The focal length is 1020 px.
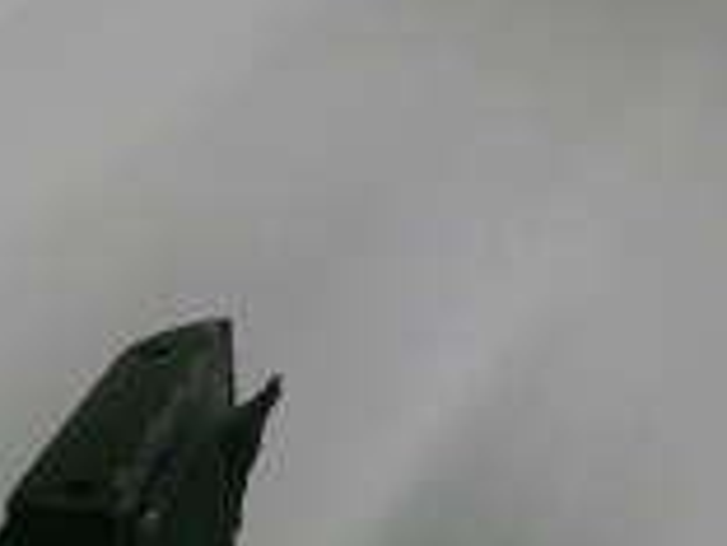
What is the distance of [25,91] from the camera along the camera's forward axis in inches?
8.78

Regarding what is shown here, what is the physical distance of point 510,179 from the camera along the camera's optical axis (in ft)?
0.721

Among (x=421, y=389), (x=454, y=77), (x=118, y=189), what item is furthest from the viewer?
(x=454, y=77)

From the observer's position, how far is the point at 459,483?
0.588ft

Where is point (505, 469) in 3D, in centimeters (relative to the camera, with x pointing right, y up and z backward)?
(2.6, -3.6, -18.1)

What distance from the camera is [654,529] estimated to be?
17.7 cm

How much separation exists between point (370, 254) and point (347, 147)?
2.9 centimetres

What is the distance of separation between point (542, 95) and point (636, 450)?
8.9 cm

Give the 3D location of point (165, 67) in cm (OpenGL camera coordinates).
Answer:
(-4.3, 4.5, -23.0)

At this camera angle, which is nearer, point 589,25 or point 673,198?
point 673,198

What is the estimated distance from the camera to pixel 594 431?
0.187 metres

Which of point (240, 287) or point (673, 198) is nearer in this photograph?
point (240, 287)

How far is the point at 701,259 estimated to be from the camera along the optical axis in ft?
0.695

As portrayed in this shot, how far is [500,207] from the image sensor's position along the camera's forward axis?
0.216 metres

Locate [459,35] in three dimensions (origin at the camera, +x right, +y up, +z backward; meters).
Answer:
(0.023, 0.056, -0.244)

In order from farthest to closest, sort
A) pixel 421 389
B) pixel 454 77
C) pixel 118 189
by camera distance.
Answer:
pixel 454 77 → pixel 118 189 → pixel 421 389

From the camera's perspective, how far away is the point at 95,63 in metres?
0.229

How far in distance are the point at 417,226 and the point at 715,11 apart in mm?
107

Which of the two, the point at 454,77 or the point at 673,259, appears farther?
the point at 454,77

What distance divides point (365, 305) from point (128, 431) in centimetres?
12.4

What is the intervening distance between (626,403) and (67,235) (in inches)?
4.48

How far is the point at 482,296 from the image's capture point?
0.202 m

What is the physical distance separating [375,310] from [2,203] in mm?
77
